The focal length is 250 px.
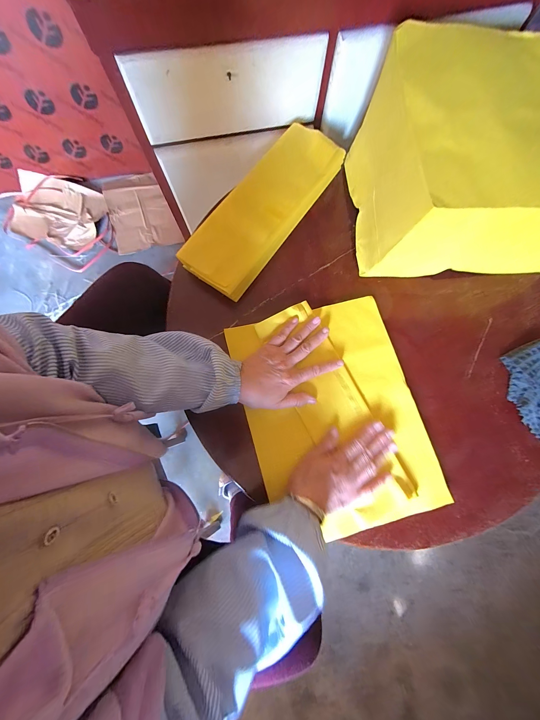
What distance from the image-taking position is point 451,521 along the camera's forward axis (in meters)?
0.39

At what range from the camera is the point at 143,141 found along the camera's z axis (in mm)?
521

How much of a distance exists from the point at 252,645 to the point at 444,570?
0.94 metres

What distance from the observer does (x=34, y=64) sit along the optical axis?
27.68 inches

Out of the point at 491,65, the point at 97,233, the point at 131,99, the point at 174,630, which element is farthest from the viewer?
the point at 97,233

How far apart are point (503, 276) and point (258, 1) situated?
0.59 m

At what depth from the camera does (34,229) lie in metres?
1.01

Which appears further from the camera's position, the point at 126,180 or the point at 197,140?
the point at 126,180

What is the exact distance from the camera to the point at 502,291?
472 mm

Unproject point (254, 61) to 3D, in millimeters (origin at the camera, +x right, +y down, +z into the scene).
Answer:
(-25, -489, 415)

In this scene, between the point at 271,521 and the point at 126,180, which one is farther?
the point at 126,180

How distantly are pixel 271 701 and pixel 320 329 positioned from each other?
1147mm

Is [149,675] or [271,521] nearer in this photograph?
[149,675]

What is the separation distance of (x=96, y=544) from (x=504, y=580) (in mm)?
1251

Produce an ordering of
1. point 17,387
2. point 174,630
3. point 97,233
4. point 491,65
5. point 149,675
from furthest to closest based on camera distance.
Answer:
point 97,233
point 491,65
point 174,630
point 149,675
point 17,387

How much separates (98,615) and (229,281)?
0.39 meters

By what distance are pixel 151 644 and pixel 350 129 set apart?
0.88 metres

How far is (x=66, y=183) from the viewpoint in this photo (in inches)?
39.65

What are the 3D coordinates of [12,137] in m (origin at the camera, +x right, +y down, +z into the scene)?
(-0.884, -0.763, 0.870)

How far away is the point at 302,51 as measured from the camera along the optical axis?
41.7cm

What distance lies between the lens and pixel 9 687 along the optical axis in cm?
12.8

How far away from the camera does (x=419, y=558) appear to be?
0.85m

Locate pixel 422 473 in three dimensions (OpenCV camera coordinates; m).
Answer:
(0.237, 0.177, 0.395)
